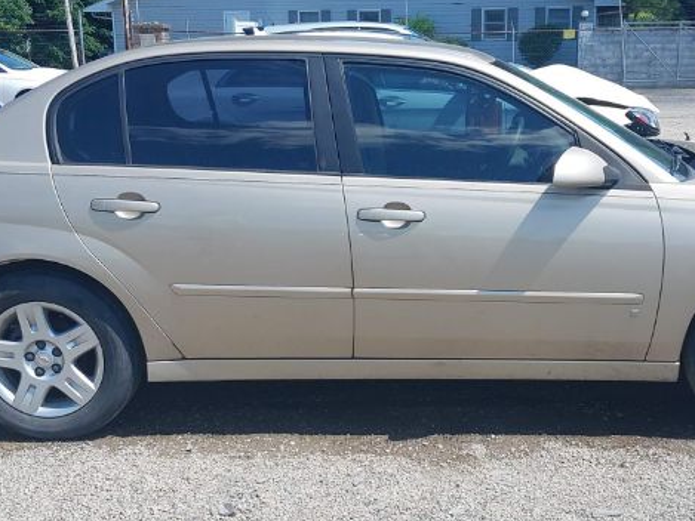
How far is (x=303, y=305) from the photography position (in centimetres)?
470

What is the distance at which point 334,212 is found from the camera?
4627 millimetres

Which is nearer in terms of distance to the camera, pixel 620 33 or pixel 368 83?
pixel 368 83

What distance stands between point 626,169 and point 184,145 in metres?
1.87

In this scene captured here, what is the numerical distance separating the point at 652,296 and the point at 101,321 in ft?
7.60

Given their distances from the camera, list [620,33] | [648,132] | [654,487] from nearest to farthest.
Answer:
1. [654,487]
2. [648,132]
3. [620,33]

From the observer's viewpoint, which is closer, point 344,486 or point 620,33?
point 344,486

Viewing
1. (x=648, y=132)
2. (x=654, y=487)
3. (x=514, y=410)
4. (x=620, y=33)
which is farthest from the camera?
(x=620, y=33)

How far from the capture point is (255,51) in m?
4.92

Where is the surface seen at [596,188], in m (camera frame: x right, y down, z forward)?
(1.03, -0.30, 4.60)

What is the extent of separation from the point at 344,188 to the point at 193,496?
1386 millimetres

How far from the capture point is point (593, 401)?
5216mm

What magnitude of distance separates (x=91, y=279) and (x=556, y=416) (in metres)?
2.15

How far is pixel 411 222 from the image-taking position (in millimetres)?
4592

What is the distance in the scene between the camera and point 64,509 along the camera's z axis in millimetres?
4207

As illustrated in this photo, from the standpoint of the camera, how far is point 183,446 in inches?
189

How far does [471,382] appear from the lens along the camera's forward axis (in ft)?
18.2

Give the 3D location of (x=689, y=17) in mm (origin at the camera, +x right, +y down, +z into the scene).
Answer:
(13610, -9689, 44086)

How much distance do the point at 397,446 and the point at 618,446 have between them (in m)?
0.94

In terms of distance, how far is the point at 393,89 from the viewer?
190 inches

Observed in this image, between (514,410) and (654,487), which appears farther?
(514,410)

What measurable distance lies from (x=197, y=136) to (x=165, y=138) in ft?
0.46

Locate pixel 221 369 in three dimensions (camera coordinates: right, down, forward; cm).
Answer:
(-54, 47, 485)
